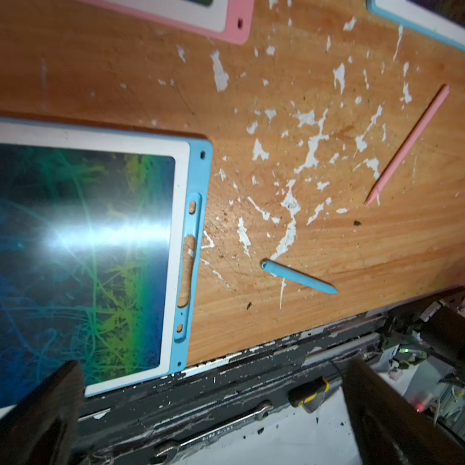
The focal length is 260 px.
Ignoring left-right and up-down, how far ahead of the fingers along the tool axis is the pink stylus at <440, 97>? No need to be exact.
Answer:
Around 20 cm to go.
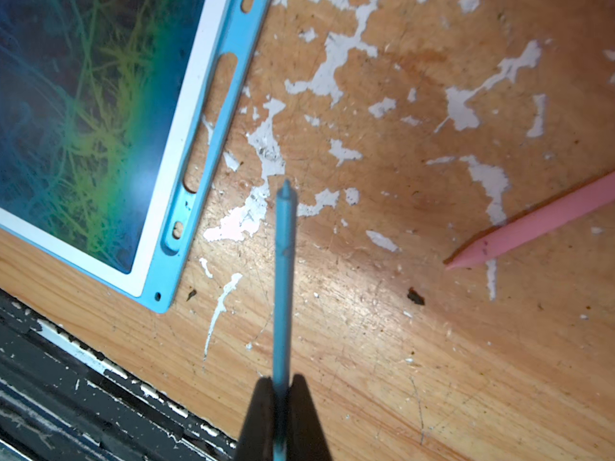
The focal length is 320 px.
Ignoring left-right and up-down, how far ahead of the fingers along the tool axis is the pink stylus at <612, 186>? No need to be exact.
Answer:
Around 5 cm to go.
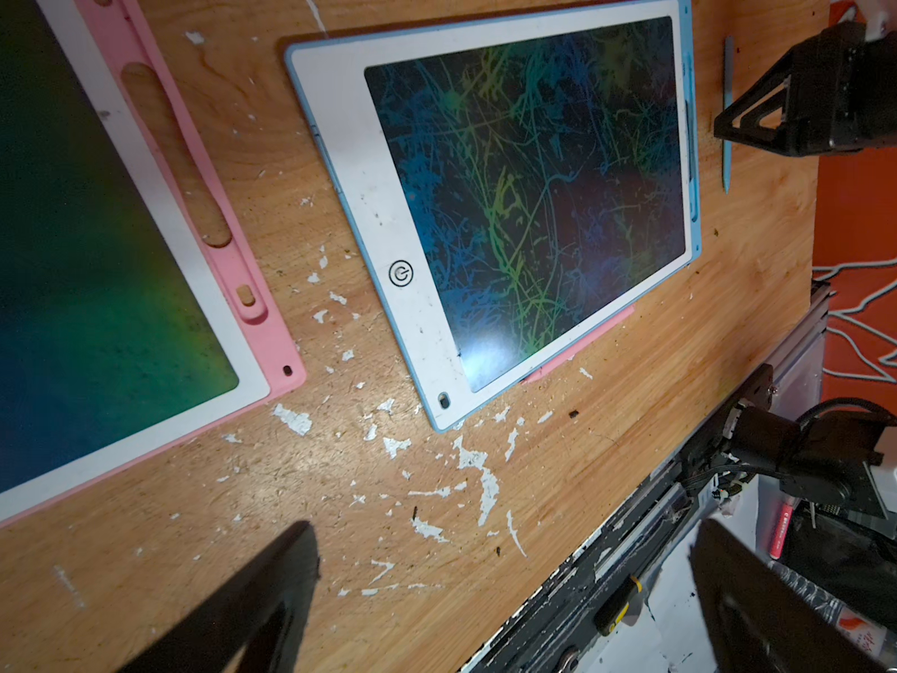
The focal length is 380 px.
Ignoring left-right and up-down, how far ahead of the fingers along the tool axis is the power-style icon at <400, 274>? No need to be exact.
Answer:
Around 12 cm to go.
